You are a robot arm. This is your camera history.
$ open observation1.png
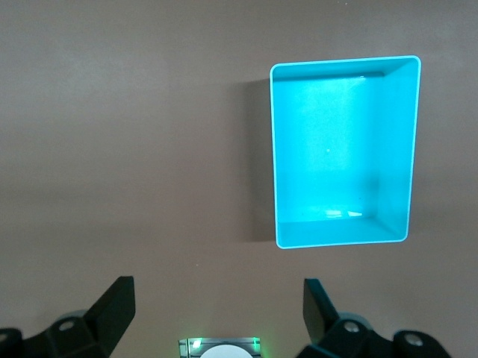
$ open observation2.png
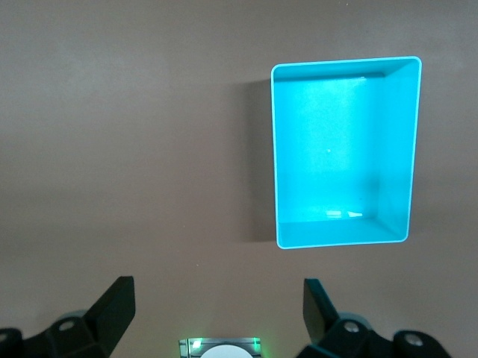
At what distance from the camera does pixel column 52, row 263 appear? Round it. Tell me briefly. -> Roughly 64 centimetres.
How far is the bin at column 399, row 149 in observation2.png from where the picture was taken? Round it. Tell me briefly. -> It's about 53 centimetres away.
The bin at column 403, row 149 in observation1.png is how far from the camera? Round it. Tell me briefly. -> I'd say 51 centimetres.
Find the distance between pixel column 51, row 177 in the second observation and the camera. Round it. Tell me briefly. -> Estimated at 60 centimetres.
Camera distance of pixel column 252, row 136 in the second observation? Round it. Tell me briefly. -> I'd estimate 58 centimetres.
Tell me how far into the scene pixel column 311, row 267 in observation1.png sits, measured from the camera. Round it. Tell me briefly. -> 65 centimetres or so.
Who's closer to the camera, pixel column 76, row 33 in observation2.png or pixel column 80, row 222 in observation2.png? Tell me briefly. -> Pixel column 76, row 33 in observation2.png is nearer the lens.
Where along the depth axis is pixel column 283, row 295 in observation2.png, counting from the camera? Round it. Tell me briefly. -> Depth: 67 centimetres.
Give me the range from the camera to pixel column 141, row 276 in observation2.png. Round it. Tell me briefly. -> Depth: 65 centimetres.
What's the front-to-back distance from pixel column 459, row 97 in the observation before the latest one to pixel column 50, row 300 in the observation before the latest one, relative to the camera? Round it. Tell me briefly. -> 10 centimetres, approximately.
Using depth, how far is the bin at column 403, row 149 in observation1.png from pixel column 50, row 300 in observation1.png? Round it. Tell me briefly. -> Just about 82 centimetres.
